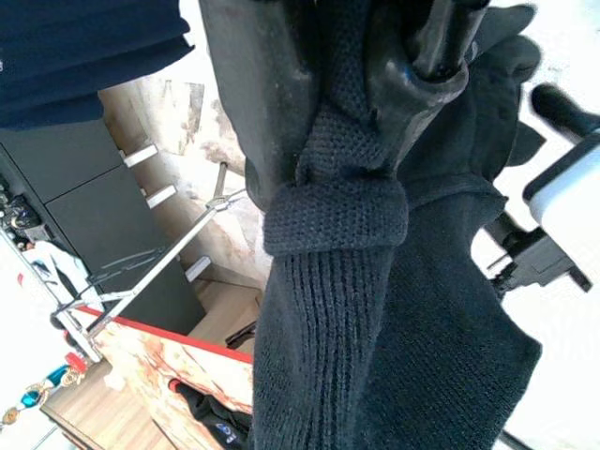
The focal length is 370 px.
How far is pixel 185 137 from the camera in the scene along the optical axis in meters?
1.315

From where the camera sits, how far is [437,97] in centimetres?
6.1

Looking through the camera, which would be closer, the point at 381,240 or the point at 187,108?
the point at 381,240

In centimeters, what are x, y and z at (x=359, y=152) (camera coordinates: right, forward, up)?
(1.0, 6.2, 1.3)

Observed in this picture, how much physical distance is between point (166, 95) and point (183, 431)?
3.505 feet

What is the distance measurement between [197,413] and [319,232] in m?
0.886

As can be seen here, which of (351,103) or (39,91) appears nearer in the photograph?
(351,103)

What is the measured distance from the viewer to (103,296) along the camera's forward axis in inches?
31.65

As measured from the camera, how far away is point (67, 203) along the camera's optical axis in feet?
3.588

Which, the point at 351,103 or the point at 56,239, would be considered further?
the point at 56,239

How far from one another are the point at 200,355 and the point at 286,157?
74.3cm

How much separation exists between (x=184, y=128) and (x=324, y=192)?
52.84 inches

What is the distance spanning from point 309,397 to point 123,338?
96.3 cm

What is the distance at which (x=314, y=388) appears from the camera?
67mm

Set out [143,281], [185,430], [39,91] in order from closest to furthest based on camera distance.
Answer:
[39,91]
[143,281]
[185,430]

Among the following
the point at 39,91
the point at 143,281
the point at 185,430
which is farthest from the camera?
the point at 185,430

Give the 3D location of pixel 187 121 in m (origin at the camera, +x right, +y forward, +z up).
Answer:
(-0.379, 1.265, 0.378)

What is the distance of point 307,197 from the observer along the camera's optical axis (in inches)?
2.49

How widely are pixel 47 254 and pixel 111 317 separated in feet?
1.638

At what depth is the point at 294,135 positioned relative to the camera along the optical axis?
64mm

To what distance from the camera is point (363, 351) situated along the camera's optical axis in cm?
6.6

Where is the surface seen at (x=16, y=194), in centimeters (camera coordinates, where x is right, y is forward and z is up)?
(-82.1, 107.2, 10.8)

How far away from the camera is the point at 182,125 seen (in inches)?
50.65
